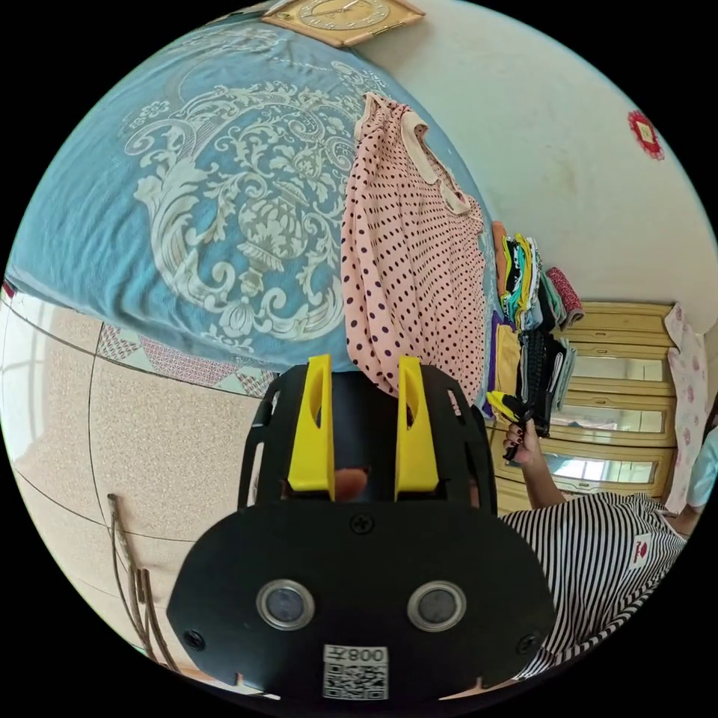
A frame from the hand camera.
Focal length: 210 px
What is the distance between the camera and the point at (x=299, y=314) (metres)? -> 0.180 m
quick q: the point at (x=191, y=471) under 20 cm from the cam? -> No
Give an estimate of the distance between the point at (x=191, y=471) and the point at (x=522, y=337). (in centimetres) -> 163.4 cm
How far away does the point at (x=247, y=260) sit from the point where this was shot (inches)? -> 5.6 in
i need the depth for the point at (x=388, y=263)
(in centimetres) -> 24.3 cm
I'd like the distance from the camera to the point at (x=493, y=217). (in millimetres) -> 826 mm
